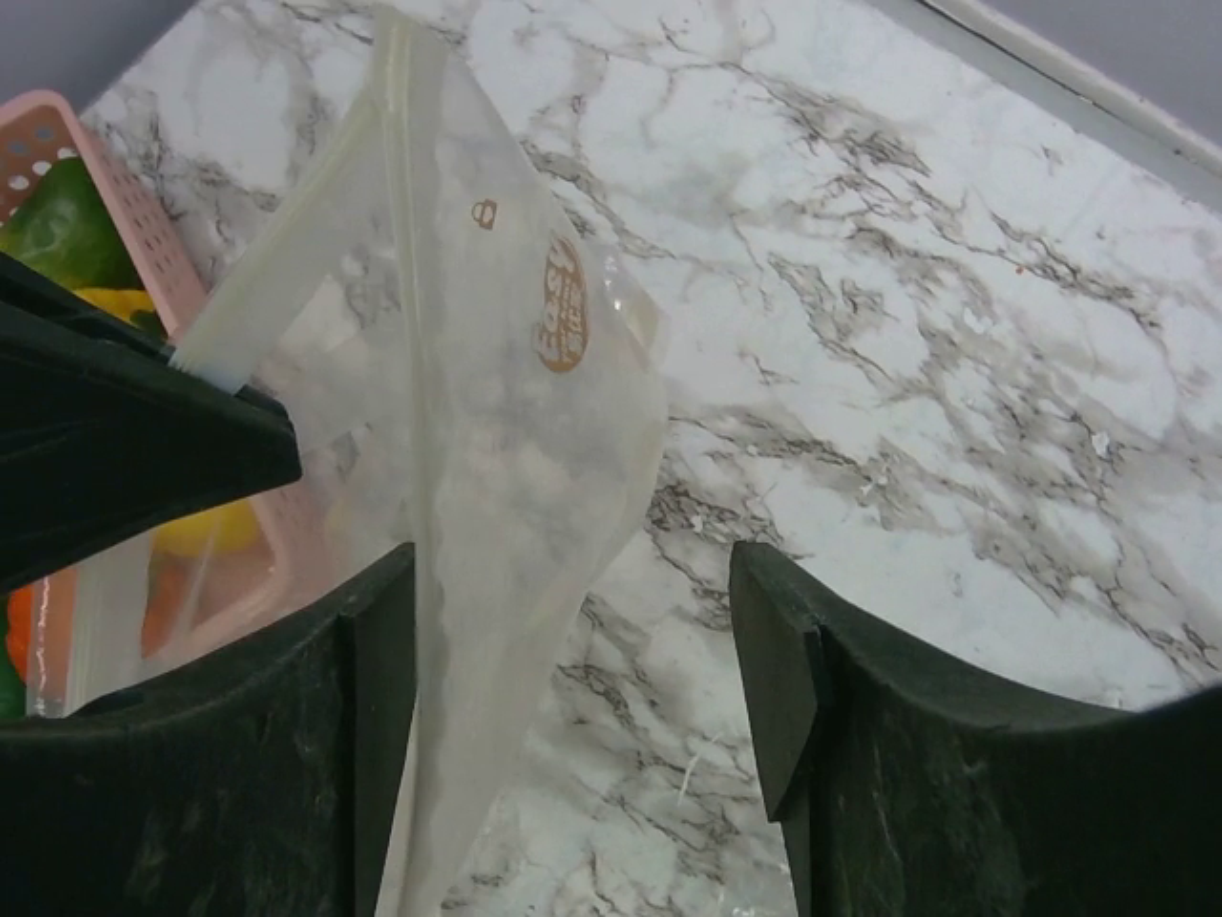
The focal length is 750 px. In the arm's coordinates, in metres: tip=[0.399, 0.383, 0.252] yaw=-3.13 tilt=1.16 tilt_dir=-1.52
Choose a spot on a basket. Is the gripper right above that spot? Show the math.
Basket: at (41, 128)
Where the gripper would land: (634, 625)
Offset right in the picture ≈ -0.294 m
Offset up in the picture ≈ 0.245 m
Picture right, in the arm's axes = (cos(yaw), sin(yaw)) = (cos(-3.13), sin(-3.13)) = (-1.000, -0.012)
Picture up, in the arm's axes = (-sin(yaw), cos(yaw)) = (0.012, -1.000)
Move = offset right × picture right + offset up × picture up = -0.294 × (-1.000, -0.012) + 0.245 × (0.012, -1.000) = (0.297, -0.241) m
Goal = tip + move = (0.399, 0.383) + (0.297, -0.241) = (0.696, 0.142) m
Length of the move = √(0.297² + (-0.241)²) = 0.382 m
Lined up (within 0.02 m)? 0.382 ≥ 0.02, so no
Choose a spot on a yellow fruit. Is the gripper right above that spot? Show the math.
Yellow fruit: at (222, 530)
Where the gripper would land: (634, 625)
Offset right in the picture ≈ -0.189 m
Offset up in the picture ≈ 0.042 m
Picture right, in the arm's axes = (cos(yaw), sin(yaw)) = (cos(-3.13), sin(-3.13)) = (-1.000, -0.012)
Picture up, in the arm's axes = (-sin(yaw), cos(yaw)) = (0.012, -1.000)
Move = offset right × picture right + offset up × picture up = -0.189 × (-1.000, -0.012) + 0.042 × (0.012, -1.000) = (0.190, -0.040) m
Goal = tip + move = (0.399, 0.383) + (0.190, -0.040) = (0.589, 0.343) m
Length of the move = √(0.190² + (-0.040)²) = 0.194 m
Lined up (within 0.02 m)? 0.194 ≥ 0.02, so no
